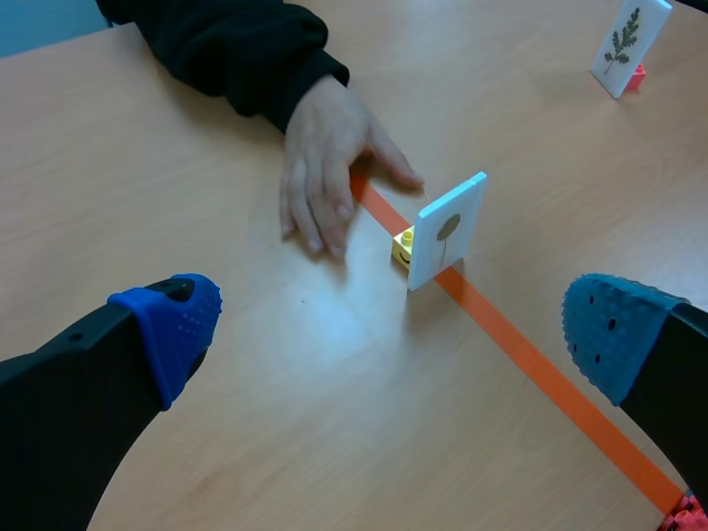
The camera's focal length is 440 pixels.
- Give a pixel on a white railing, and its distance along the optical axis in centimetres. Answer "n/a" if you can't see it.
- n/a
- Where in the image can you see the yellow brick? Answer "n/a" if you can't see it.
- (403, 243)
